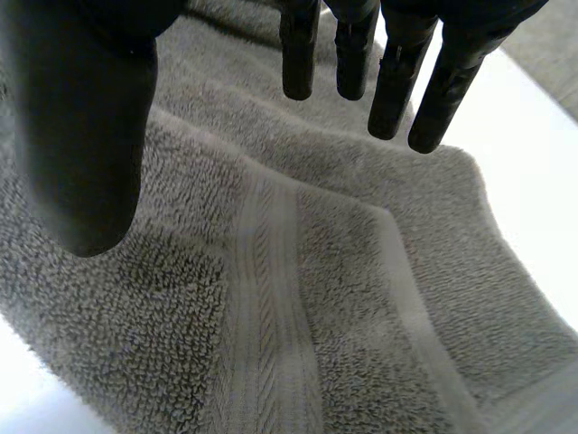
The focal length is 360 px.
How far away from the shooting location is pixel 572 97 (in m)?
0.528

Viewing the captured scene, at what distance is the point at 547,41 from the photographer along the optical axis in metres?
0.546

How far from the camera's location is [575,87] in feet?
1.719

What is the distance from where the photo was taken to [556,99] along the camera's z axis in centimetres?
54.3

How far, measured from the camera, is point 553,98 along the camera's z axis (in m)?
0.546
